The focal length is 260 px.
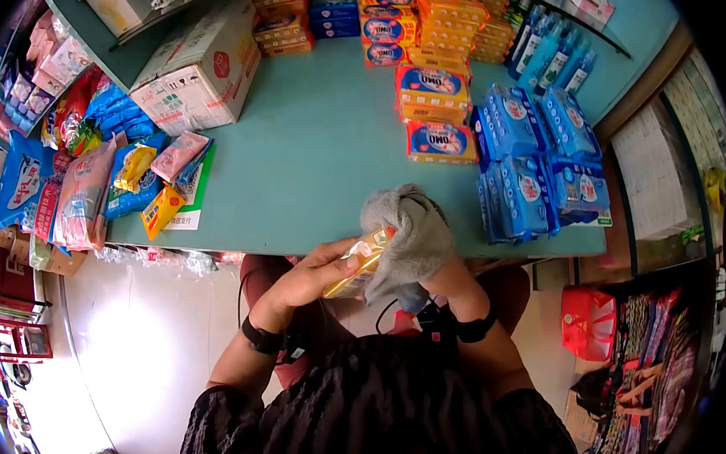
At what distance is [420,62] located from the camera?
1.365 feet

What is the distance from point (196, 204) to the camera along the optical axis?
16.21 inches

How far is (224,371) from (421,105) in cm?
49.8

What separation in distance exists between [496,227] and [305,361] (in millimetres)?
412

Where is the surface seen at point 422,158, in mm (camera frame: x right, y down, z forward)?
(97, -112, 406)

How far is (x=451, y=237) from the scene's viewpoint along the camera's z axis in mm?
264

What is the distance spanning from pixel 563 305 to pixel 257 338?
1.274 metres

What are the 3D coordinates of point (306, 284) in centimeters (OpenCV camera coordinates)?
(-6.0, 6.2, 27.2)

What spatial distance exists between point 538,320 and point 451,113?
935mm

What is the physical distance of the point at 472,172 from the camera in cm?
41.0

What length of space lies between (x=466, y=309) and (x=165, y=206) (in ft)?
1.701

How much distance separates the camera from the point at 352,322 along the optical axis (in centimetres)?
93.2

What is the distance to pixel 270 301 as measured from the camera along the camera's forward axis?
11.55 inches

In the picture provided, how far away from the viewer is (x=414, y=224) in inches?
9.49

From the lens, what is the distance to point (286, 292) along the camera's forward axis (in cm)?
28.5

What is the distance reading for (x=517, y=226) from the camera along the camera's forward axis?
0.304 metres

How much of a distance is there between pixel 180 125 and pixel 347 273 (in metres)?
0.473

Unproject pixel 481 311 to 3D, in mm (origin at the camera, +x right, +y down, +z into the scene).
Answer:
(142, 99, 277)
